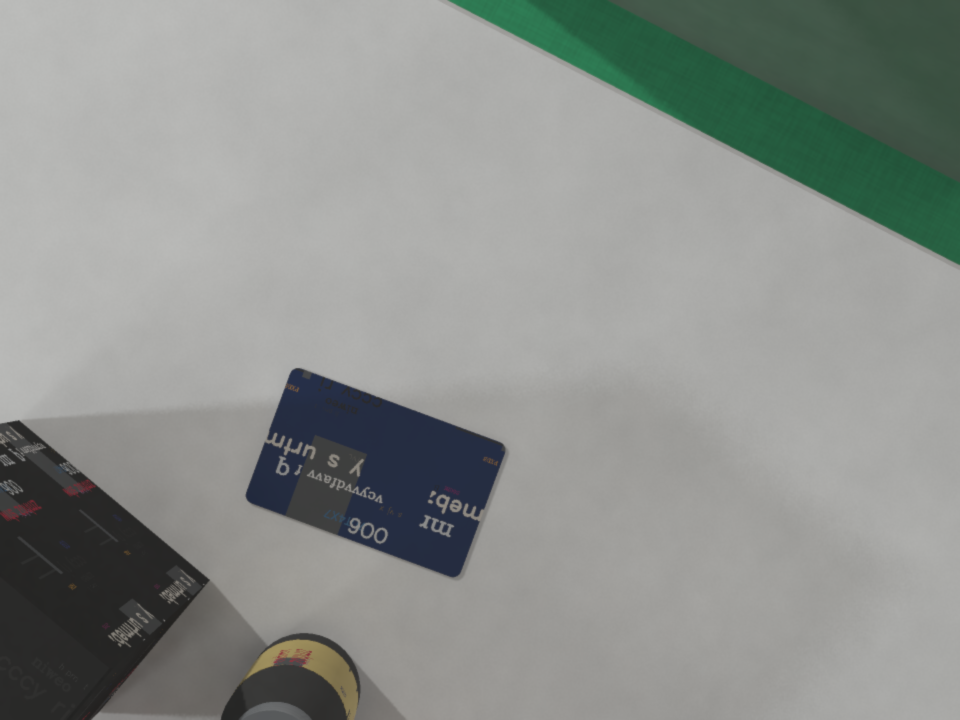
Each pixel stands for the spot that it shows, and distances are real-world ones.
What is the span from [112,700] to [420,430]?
154 millimetres

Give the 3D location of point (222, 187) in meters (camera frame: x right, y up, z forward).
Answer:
(-0.096, 0.065, 0.658)

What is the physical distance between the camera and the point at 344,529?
65.9 cm

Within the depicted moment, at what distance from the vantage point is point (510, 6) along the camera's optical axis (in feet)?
4.963

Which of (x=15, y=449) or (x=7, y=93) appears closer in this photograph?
(x=15, y=449)

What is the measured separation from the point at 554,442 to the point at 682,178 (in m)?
0.110

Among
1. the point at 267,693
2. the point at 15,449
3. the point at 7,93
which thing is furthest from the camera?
the point at 7,93

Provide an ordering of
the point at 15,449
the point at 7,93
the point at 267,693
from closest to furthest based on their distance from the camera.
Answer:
the point at 267,693, the point at 15,449, the point at 7,93

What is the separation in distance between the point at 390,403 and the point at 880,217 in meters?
0.947

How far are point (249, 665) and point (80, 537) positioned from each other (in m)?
0.110

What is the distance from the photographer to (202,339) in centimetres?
65.9

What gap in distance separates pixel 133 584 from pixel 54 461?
0.087m

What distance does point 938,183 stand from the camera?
1.515 metres

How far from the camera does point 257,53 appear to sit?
25.89 inches

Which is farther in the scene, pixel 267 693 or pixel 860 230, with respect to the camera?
pixel 860 230

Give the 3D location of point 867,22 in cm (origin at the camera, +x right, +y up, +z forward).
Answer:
(26.1, 22.7, 118.3)

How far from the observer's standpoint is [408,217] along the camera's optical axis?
658 millimetres

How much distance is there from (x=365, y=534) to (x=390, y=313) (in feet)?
0.274

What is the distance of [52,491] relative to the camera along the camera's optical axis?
0.603 meters

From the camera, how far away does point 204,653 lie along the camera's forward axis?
26.01 inches

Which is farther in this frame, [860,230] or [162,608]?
[860,230]

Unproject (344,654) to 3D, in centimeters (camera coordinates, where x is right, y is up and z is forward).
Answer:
(-5.0, -11.0, 65.4)

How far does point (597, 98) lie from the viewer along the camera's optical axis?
2.158ft
